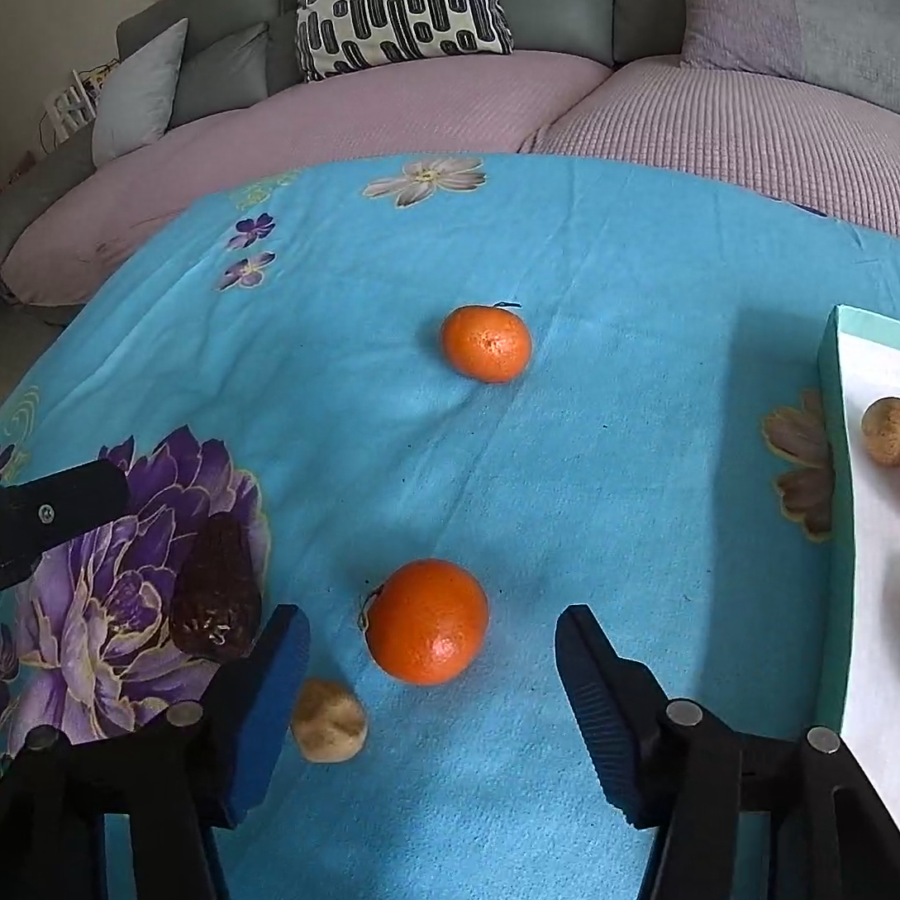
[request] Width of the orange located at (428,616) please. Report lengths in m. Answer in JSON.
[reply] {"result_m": 0.034}
